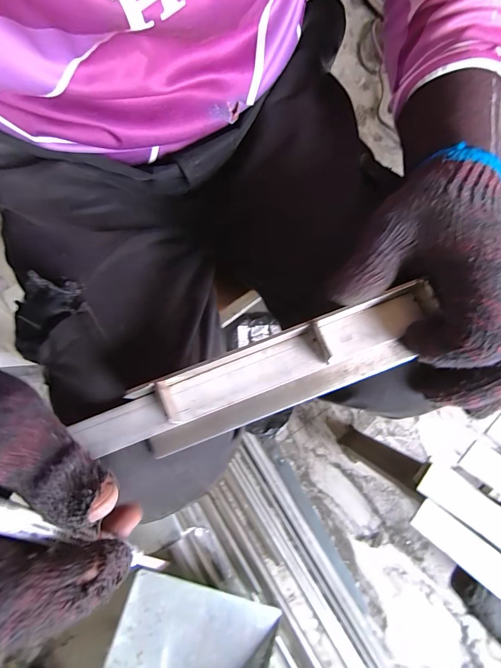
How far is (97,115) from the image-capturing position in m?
0.243

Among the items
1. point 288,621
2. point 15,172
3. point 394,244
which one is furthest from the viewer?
point 288,621

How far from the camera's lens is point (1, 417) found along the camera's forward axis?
0.141 m

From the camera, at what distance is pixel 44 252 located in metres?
0.269

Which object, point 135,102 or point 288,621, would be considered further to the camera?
point 288,621

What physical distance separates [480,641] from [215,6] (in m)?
0.928

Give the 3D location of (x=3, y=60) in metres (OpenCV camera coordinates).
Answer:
(-0.137, -0.152, 0.190)

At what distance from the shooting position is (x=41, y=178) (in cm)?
27.6

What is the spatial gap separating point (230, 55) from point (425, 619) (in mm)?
855

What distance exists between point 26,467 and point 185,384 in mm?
97

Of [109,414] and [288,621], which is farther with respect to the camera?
[288,621]

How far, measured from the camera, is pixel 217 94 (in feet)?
0.857

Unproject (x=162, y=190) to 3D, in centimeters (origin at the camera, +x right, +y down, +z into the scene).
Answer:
(-7.8, -12.7, 30.3)

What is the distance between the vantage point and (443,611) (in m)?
0.607

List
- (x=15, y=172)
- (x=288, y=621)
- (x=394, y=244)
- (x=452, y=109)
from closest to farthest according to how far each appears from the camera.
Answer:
(x=394, y=244), (x=452, y=109), (x=15, y=172), (x=288, y=621)

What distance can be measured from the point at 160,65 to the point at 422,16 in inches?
7.50

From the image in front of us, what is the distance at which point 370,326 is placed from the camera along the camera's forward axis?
0.224 m

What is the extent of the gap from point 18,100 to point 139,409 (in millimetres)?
228

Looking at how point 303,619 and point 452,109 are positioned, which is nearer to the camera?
point 452,109

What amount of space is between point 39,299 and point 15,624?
20.6cm

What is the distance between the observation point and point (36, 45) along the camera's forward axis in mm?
193

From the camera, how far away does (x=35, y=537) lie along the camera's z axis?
0.138 meters

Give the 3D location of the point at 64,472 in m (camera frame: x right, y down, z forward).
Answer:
(-0.078, 0.058, 0.143)
